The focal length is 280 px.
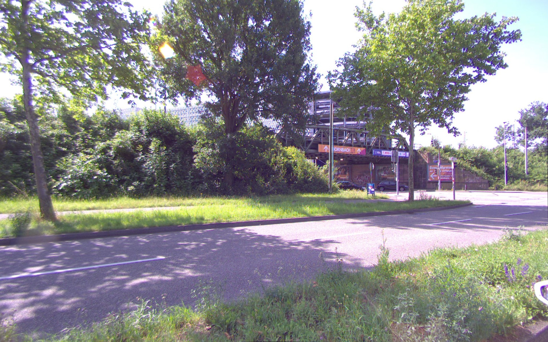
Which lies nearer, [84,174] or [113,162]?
[84,174]

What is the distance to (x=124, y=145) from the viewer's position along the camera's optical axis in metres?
21.8

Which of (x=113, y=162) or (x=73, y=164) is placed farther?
(x=113, y=162)

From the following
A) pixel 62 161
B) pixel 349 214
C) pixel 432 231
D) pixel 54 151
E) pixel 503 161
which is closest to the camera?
pixel 432 231

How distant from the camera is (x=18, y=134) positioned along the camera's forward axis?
61.3 feet

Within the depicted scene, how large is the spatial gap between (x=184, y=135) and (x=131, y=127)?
14.1 ft

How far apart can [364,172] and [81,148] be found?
44.0 m

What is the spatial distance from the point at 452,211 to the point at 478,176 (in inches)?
1529

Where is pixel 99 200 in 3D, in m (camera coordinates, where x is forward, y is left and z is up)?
(15.09, 9.51, -1.41)

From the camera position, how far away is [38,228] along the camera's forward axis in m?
7.11

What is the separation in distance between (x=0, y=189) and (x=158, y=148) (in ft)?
32.2

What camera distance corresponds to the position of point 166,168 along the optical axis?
21.5 metres

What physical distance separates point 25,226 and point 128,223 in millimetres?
2324

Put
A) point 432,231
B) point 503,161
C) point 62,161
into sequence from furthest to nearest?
point 503,161, point 62,161, point 432,231

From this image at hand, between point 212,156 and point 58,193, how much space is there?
31.6 feet

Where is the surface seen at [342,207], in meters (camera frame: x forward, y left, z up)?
(12.92, -3.04, -1.50)

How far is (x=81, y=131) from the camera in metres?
21.2

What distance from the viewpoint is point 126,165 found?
66.8 ft

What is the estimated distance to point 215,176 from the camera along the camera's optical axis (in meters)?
23.1

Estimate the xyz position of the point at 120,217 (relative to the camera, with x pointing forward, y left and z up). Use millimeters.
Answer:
(8847, 4906, -1336)

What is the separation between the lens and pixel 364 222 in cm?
1003

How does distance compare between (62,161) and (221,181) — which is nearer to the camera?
(62,161)

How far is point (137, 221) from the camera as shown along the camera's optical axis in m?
8.31
